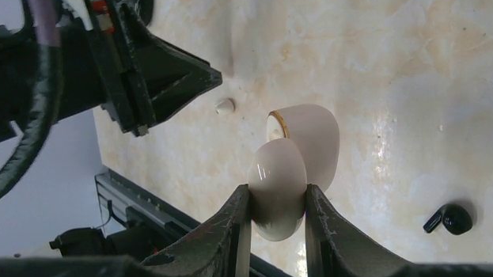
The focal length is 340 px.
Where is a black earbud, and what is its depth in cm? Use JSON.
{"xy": [451, 215], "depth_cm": 19.7}
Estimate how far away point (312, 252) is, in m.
0.111
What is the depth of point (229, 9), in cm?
31.9
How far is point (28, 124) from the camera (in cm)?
20.2
